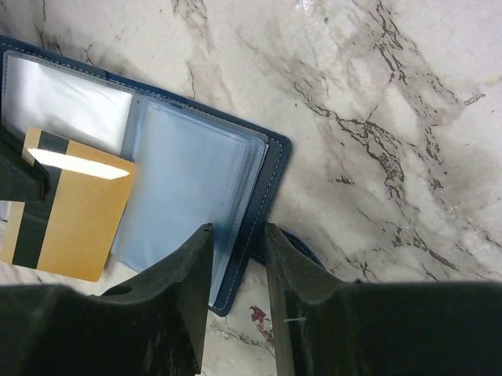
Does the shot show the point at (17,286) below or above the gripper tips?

The point at (17,286) appears below the gripper tips in the shot.

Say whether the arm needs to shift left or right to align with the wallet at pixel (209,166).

That's left.

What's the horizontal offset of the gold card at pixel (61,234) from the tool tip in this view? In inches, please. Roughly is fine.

4 inches left, roughly.

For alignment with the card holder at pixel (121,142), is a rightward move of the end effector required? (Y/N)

N.

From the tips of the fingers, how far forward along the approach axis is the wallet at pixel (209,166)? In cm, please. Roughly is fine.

Looks like 2 centimeters.

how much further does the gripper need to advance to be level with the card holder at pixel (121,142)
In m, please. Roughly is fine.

0.04 meters ahead.

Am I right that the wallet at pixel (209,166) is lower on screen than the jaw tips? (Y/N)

N.

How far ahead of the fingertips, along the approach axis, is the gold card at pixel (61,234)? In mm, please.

Roughly 8 millimeters.

